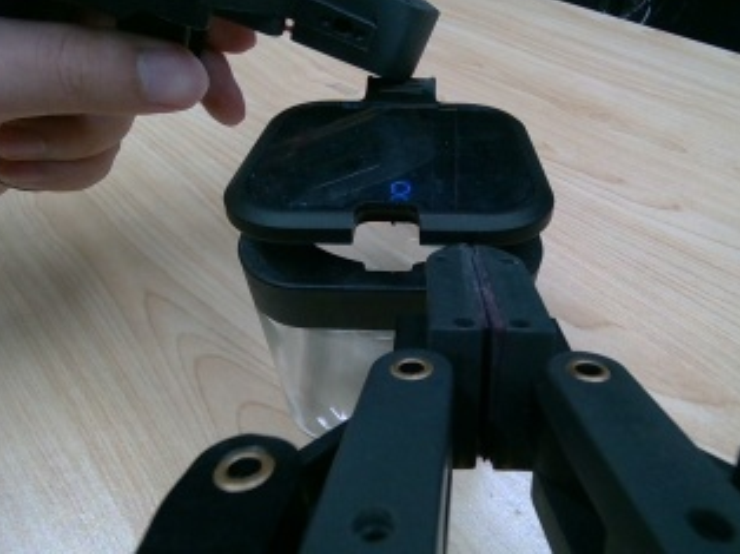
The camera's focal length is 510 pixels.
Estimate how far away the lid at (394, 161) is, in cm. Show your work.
Physical size ≈ 7.4 cm
Endpoints: (249, 159), (539, 163)
Size in pixels = √((539 - 249)² + (163 - 159)²) = 290 px
Depth = focal length · physical size / size in pixels = 510 · 7.4 / 290 = 13.0 cm
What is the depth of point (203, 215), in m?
0.257
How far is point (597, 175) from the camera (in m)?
0.289
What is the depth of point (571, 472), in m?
0.066
